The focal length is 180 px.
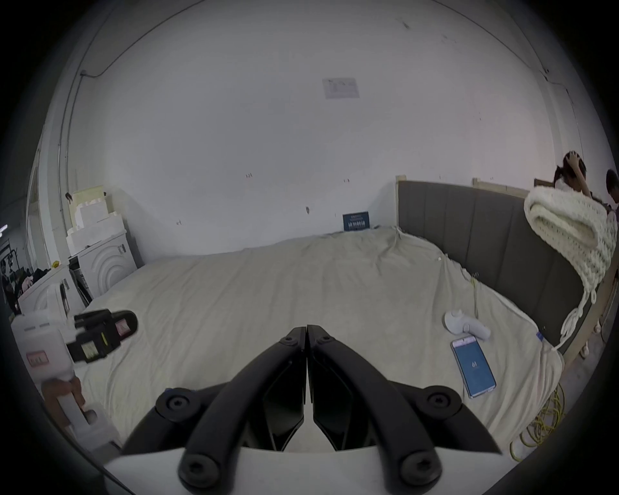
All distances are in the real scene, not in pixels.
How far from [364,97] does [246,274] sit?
4.217 feet

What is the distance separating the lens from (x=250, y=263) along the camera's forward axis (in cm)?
90.4

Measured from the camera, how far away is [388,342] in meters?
0.36

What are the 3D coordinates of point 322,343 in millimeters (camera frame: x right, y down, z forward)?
(6, 46, 81)

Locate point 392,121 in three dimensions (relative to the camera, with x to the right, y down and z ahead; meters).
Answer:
(0.556, -0.847, 0.961)

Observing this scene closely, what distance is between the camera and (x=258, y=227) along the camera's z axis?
1.20 metres

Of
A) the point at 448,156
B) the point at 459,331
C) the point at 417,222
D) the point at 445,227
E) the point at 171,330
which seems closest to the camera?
the point at 459,331

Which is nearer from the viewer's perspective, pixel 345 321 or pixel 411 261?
pixel 345 321

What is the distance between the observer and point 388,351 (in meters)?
0.34

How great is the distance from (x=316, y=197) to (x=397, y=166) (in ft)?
1.98

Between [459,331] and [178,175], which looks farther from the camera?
[178,175]

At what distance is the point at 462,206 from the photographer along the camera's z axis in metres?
0.49

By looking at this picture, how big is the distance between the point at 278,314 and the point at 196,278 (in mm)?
558

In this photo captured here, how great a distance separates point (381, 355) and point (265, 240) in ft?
3.42

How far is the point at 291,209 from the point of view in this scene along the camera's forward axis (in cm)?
116.3

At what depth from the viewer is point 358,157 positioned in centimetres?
105.6

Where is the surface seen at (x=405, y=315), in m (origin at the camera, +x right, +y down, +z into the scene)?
(0.251, 0.180, 0.422)

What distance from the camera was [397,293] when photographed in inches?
20.09

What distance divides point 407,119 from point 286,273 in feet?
4.21

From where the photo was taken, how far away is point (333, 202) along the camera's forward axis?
1154 millimetres

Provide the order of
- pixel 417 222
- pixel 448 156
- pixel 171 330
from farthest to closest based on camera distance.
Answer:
pixel 448 156 → pixel 417 222 → pixel 171 330

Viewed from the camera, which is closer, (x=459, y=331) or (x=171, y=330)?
(x=459, y=331)

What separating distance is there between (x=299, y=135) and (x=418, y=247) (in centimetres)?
92.8
